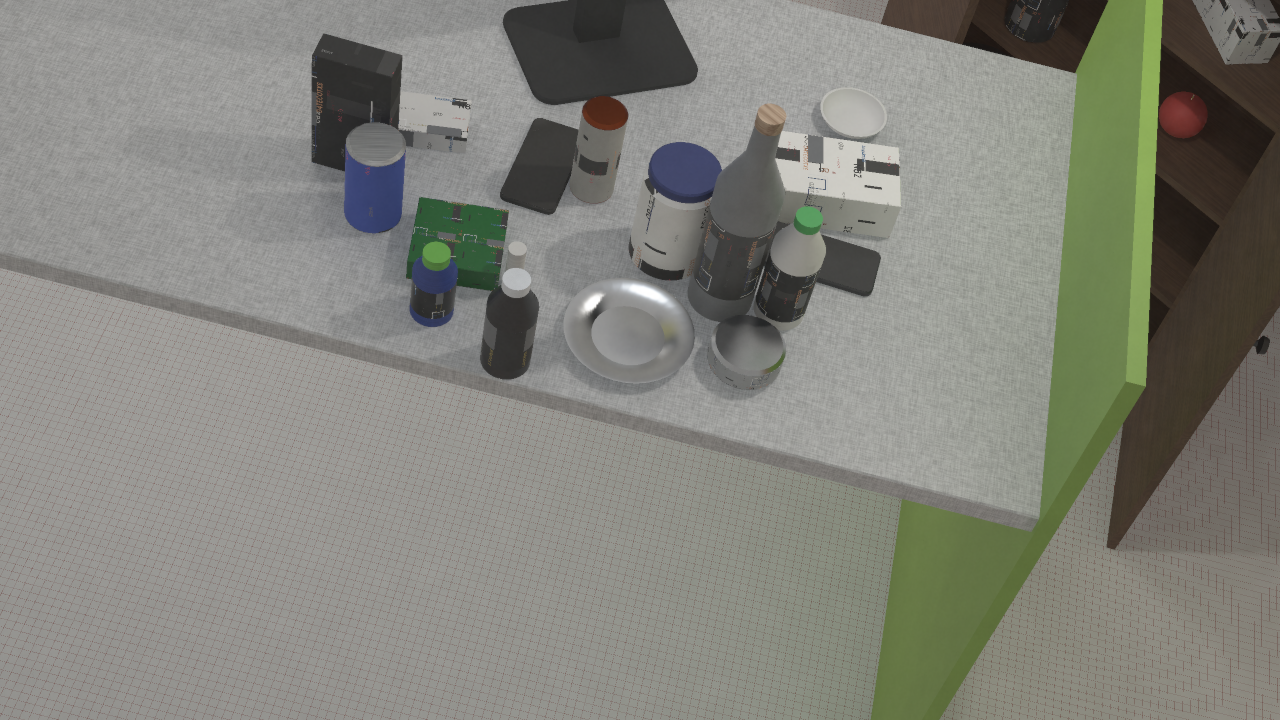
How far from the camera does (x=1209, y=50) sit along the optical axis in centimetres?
282.2

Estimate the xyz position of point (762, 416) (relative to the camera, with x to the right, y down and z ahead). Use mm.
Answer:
(135, 62, 2041)

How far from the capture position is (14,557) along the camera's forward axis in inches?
107.96

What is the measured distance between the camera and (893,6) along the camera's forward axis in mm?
3204

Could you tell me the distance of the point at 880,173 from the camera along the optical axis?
86.98 inches

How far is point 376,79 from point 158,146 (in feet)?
0.980

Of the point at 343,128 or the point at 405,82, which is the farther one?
the point at 405,82

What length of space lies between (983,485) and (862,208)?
373 mm

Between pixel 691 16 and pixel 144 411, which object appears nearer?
pixel 691 16

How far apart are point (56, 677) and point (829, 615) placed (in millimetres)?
1157

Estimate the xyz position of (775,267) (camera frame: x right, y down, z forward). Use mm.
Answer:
(150, -103, 2047)

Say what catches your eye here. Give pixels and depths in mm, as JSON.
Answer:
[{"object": "bottle", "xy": [791, 271], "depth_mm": 2036}]

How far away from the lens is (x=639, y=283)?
2.111 meters

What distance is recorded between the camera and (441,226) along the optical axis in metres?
2.096

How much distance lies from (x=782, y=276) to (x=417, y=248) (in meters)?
0.409

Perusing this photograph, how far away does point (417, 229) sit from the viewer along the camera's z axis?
2.088 metres

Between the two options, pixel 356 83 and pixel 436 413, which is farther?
pixel 436 413

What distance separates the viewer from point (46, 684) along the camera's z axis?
2.631m
